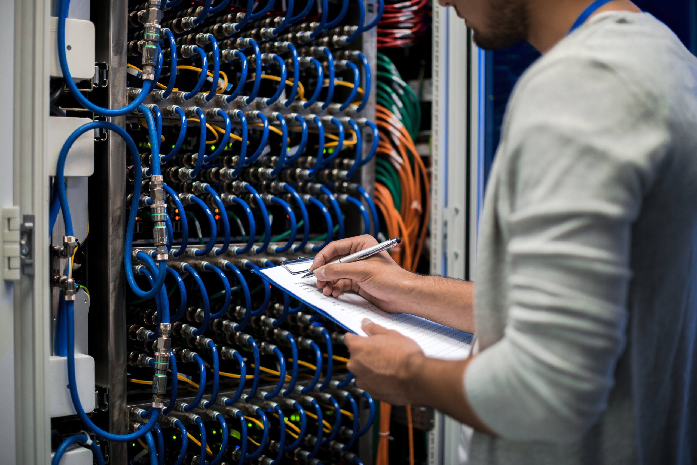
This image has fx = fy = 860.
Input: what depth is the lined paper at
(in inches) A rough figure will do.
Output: About 42 inches.
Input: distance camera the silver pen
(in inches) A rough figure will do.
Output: About 44 inches.
